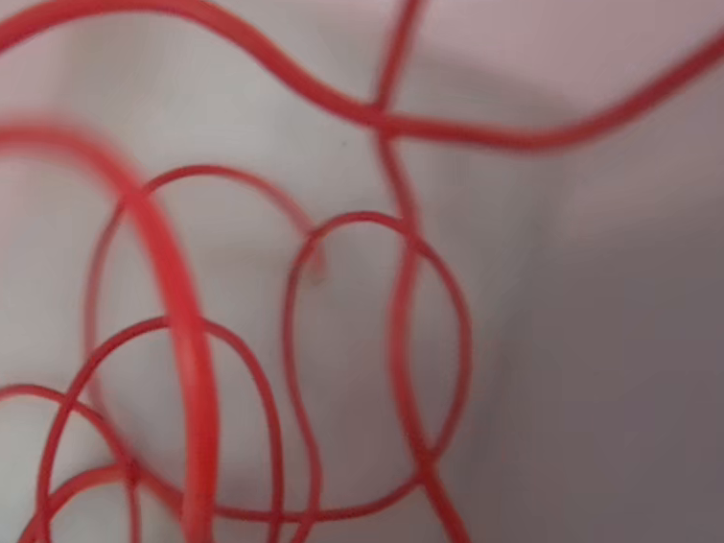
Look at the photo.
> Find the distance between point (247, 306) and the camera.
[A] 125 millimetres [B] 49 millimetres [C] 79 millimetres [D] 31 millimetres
[A]
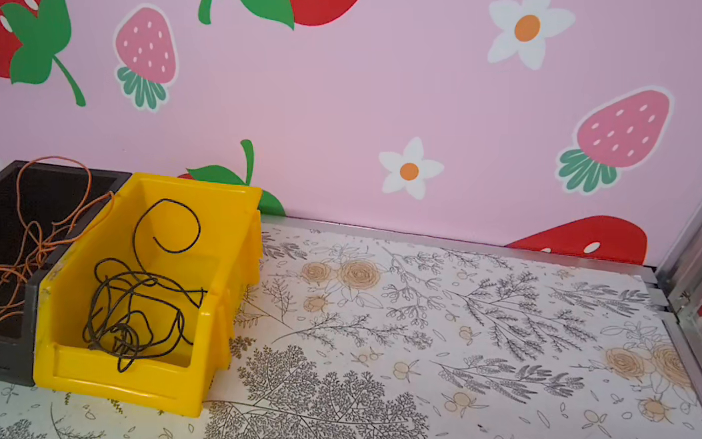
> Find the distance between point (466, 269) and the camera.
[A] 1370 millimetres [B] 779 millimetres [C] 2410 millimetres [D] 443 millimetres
[D]
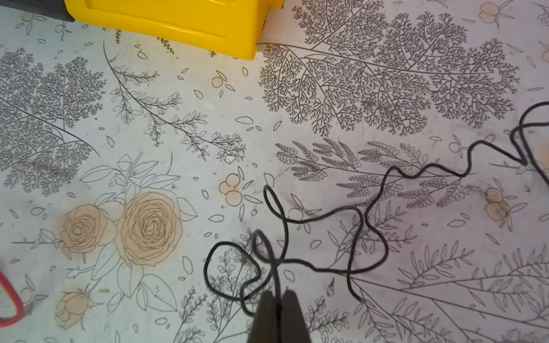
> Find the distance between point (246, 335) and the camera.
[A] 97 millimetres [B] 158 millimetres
[B]
